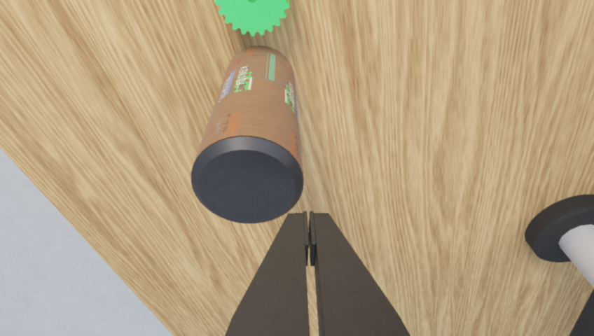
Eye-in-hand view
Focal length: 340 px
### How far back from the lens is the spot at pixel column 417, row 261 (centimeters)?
41.0 centimeters

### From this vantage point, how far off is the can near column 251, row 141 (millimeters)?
144 millimeters

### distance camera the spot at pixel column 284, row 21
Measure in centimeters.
24.0 centimeters

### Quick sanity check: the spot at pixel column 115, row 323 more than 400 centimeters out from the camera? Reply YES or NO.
NO

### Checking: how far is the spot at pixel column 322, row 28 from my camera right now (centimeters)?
24.3 centimeters

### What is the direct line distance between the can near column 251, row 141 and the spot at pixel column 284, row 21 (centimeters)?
13.3 centimeters

